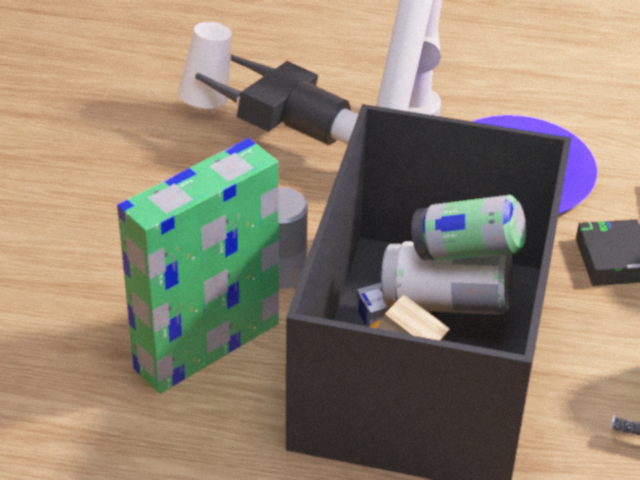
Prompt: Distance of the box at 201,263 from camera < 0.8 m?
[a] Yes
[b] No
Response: b

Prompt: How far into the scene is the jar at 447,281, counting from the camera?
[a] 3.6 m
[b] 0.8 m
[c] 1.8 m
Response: c

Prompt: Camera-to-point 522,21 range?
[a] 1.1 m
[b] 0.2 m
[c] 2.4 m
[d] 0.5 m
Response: c

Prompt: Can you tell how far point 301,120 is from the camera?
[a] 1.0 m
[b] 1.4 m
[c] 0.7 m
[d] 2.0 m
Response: d

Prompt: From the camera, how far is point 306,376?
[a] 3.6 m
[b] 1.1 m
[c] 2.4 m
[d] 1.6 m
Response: d

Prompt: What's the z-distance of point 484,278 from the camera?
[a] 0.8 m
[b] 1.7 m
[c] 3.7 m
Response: b

